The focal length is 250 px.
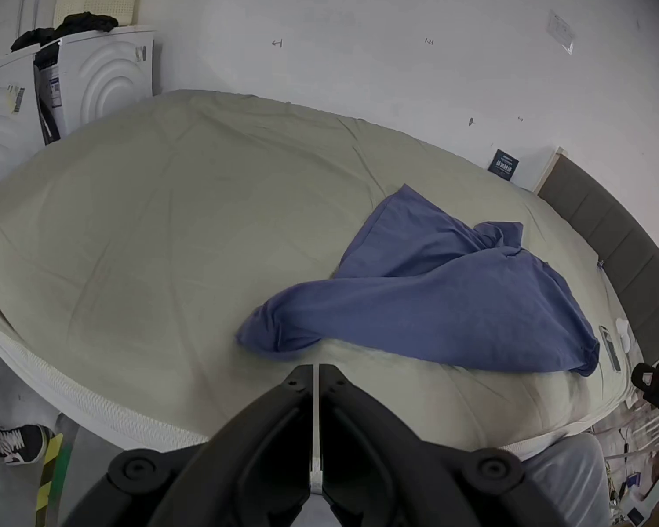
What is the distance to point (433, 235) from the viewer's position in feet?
1.29

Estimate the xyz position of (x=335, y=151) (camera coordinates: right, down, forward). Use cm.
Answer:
(1.6, -26.7, 56.0)

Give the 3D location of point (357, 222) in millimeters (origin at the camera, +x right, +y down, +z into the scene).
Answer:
(43, -63, 378)

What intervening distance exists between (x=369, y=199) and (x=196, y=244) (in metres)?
0.30

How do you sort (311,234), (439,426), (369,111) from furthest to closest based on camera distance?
(369,111)
(311,234)
(439,426)

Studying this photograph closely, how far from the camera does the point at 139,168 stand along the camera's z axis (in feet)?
1.13

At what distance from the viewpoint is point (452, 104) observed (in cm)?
93.6

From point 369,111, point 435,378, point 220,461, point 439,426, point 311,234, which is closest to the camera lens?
point 220,461

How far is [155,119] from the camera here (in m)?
0.51

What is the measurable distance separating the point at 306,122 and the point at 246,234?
1.893ft

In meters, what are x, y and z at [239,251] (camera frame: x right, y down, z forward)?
(-0.106, -0.014, 0.281)

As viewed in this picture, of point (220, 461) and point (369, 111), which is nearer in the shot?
point (220, 461)

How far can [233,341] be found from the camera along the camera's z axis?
8.14 inches

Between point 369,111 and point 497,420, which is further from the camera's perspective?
point 369,111

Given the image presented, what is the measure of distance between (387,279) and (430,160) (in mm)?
680

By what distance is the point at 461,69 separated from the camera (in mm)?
811

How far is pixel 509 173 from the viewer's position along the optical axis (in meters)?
1.13

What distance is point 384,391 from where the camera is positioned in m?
0.21

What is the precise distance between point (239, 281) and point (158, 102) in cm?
87.9

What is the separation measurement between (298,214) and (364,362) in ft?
0.73

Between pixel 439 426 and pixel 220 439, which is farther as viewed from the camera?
pixel 439 426

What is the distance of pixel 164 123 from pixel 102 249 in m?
0.48

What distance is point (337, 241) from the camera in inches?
13.27
